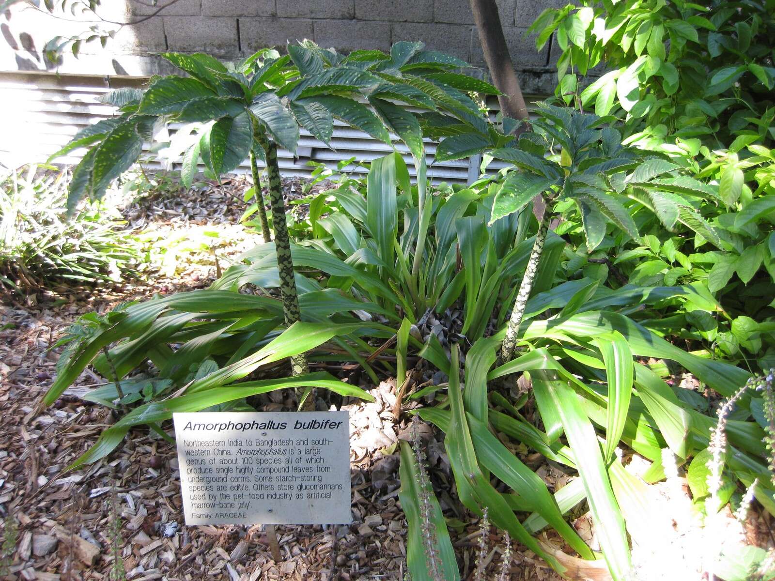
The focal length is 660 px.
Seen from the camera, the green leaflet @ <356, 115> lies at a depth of 113.3 cm.
